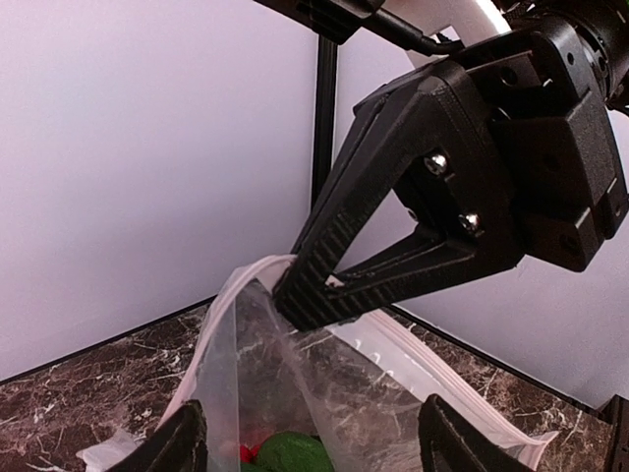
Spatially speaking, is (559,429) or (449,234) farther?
(559,429)

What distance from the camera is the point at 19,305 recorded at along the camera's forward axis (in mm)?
382

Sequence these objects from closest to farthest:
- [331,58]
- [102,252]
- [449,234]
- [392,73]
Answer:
[449,234] → [102,252] → [392,73] → [331,58]

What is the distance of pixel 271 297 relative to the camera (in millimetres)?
102

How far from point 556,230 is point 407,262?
4.9 cm

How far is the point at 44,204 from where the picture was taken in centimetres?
38.2

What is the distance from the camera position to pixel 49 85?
13.14 inches

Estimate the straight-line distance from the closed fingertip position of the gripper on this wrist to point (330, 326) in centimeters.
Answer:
3.1

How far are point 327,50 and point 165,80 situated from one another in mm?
347

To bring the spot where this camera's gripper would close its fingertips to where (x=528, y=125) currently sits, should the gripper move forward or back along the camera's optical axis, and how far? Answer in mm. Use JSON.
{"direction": "back", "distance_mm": 23}

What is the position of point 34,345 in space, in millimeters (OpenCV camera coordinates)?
(-447, 178, 410)

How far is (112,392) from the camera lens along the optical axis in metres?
0.395

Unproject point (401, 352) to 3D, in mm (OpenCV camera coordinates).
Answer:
(33, 40, 110)

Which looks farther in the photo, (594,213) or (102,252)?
(102,252)

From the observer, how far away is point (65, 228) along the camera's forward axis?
415 millimetres

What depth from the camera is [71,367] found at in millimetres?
420

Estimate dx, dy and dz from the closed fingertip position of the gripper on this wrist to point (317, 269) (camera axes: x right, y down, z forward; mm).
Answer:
(1, -45, 5)

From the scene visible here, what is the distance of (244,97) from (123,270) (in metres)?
0.365

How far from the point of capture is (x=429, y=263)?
0.333ft

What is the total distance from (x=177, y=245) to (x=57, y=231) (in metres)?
0.213

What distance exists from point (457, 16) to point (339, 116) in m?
0.639

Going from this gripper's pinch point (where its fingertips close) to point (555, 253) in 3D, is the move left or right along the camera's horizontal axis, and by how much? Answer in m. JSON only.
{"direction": "right", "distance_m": 0.071}

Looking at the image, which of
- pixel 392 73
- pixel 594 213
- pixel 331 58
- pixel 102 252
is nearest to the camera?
pixel 594 213

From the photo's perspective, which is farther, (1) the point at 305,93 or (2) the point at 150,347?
(1) the point at 305,93

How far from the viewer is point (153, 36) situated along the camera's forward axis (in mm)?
412

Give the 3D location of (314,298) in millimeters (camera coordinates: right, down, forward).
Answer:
(2, 18, 99)

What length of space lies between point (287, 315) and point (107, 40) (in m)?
0.490
